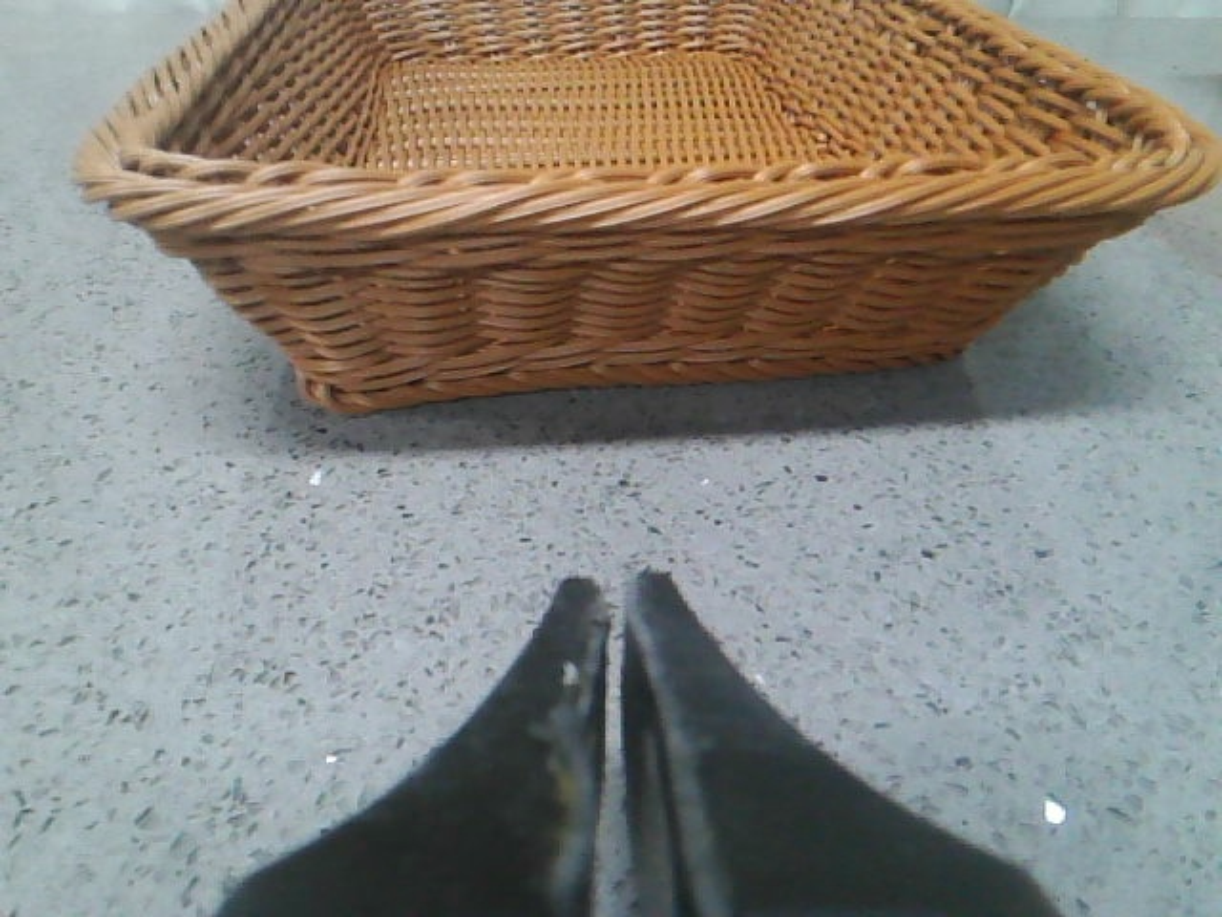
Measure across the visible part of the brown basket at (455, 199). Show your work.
Real span ≈ 20.8 cm
Opposite edges: (111, 205), (1165, 205)
Span in the image = 1165 - 111 = 1054 px
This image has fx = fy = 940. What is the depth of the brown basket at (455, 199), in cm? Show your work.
Depth = focal length · real span / span in the image = 940 · 20.8 / 1054 = 18.6 cm
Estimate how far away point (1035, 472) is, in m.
0.219
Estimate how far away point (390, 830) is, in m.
0.060
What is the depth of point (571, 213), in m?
0.183
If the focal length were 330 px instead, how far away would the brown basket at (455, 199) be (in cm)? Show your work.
Depth = focal length · real span / span in the image = 330 · 20.8 / 1054 = 6.5 cm
